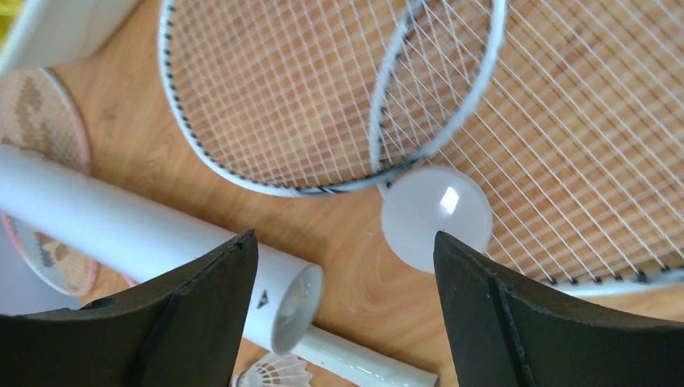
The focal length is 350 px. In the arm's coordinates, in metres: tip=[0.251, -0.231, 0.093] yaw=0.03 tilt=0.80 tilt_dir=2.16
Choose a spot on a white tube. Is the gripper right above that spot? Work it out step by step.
White tube: at (136, 235)
Where the gripper would land: (401, 202)
Gap right in the image ≈ -0.198 m
Gap up in the image ≈ -0.043 m
Image right, in the arm's axes = (cos(yaw), sin(yaw)) = (cos(0.03), sin(0.03)) = (1.000, 0.030)
Image up, in the arm's axes = (-sin(yaw), cos(yaw)) = (-0.030, 1.000)
Move = gap right × image right + gap up × image up = -0.198 × (1.000, 0.030) + (-0.043) × (-0.030, 1.000) = (-0.197, -0.049) m
Goal = tip + move = (0.251, -0.231) + (-0.197, -0.049) = (0.054, -0.280) m
Distance to move = √((-0.197)² + (-0.049)²) = 0.203 m
Lined up (within 0.02 m)? 0.203 ≥ 0.02, so no
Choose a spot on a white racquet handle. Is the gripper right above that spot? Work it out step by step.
White racquet handle: at (371, 370)
Where the gripper would land: (401, 202)
Gap right in the image ≈ -0.014 m
Gap up in the image ≈ -0.122 m
Image right, in the arm's axes = (cos(yaw), sin(yaw)) = (cos(0.03), sin(0.03)) = (1.000, 0.030)
Image up, in the arm's axes = (-sin(yaw), cos(yaw)) = (-0.030, 1.000)
Move = gap right × image right + gap up × image up = -0.014 × (1.000, 0.030) + (-0.122) × (-0.030, 1.000) = (-0.010, -0.122) m
Goal = tip + move = (0.251, -0.231) + (-0.010, -0.122) = (0.241, -0.353) m
Distance to move = √((-0.010)² + (-0.122)²) = 0.122 m
Lined up (within 0.02 m)? 0.122 ≥ 0.02, so no
